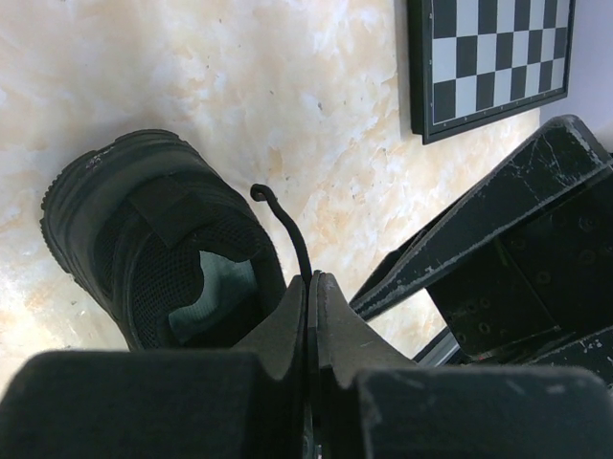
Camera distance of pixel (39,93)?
202 mm

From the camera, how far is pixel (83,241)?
182 mm

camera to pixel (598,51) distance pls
519 mm

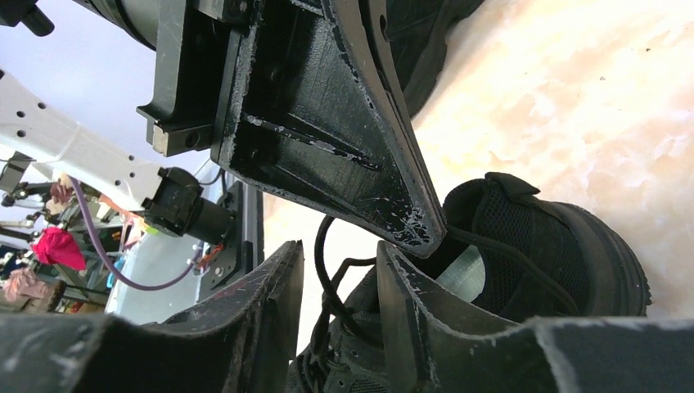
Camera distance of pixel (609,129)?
240 mm

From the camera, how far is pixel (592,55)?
274 mm

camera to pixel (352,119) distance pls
118 mm

